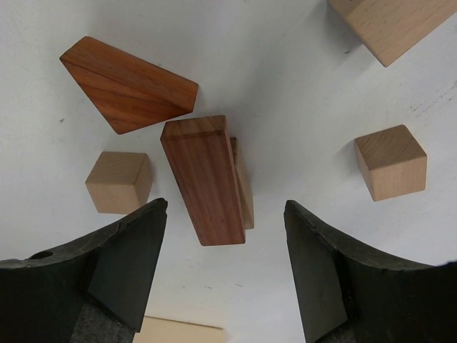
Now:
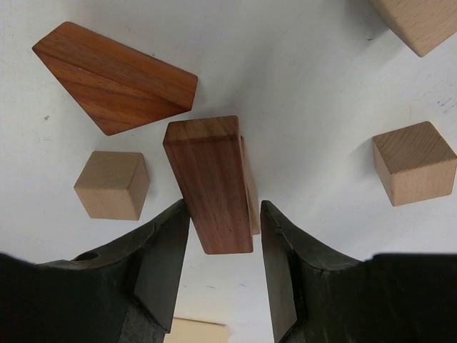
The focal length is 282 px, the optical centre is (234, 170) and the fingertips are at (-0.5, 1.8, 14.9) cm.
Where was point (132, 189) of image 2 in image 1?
[137, 185]
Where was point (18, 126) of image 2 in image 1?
[36, 128]
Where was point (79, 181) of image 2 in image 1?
[90, 177]
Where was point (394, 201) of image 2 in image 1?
[374, 196]
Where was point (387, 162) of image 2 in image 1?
[366, 160]
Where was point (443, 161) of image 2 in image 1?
[414, 159]
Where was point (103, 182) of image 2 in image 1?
[111, 178]
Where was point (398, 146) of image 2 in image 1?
[376, 146]
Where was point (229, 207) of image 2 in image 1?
[220, 198]
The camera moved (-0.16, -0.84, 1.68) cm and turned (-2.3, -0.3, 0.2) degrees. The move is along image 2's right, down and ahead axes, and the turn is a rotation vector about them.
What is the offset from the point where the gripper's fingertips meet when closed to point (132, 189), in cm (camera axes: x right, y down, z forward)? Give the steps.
In image 1: (137, 185)
Lens distortion: small
With the camera's turn undone = (137, 185) rotated by (2.3, 0.3, -0.2) degrees = (139, 174)
Shift in y = 174 - 189 = -15 px
Pixels from centre = 174 - 170 = 4 px
Depth = (focal length * move down - pixels from centre * move ahead) / shift = (282 * (-0.84) - 4 * 1.68) / (-15) = (-236.88 - 6.72) / (-15) = -243.6 / (-15) = 16.2 cm
Right of the camera = (x - centre x) * depth / focal length = (132 - 234) * 16.2 / 282 = -5.9 cm
Down from the camera = (y - centre y) * depth / focal length = (189 - 170) * 16.2 / 282 = 1.1 cm
Offset = (right, down, depth) - fingertips = (-5.9, 1.1, 16.2) - (-0.5, 1.8, 14.9) = (-5.4, -0.7, 1.3) cm
Would the fingertips close on that exact spot? no
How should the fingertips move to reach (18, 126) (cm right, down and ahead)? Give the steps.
In image 1: (36, 128)
Lens distortion: small
With the camera's turn undone = (36, 128) rotated by (2.3, 0.3, -0.2) degrees = (37, 117)
Shift in x = 37 - 18 = 19 px
Pixels from centre = 37 - 234 = -197 px
Depth = (focal length * move right - pixels from centre * move ahead) / shift = (282 * (-0.16) - (-197) * 1.68) / 19 = (-45.12 - (-330.96)) / 19 = 285.84 / 19 = 15.0 cm
Right of the camera = (x - centre x) * depth / focal length = (18 - 234) * 15.0 / 282 = -11.5 cm
Down from the camera = (y - centre y) * depth / focal length = (126 - 170) * 15.0 / 282 = -2.3 cm
Offset = (right, down, depth) - fingertips = (-11.5, -2.3, 15.0) - (-0.5, 1.8, 14.9) = (-11.0, -4.1, 0.1) cm
Would the fingertips close on that exact spot? no
